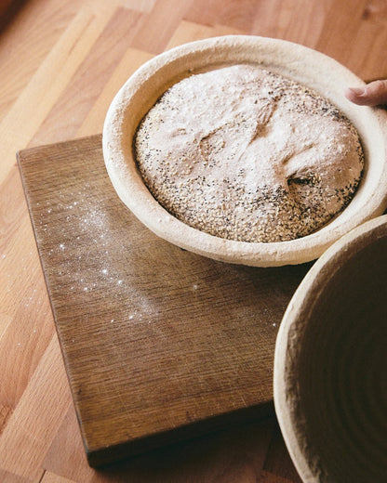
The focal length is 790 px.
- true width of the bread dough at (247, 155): 18.6 cm
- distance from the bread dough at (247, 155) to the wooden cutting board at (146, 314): 15.4 cm
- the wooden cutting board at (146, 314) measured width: 27.8 cm
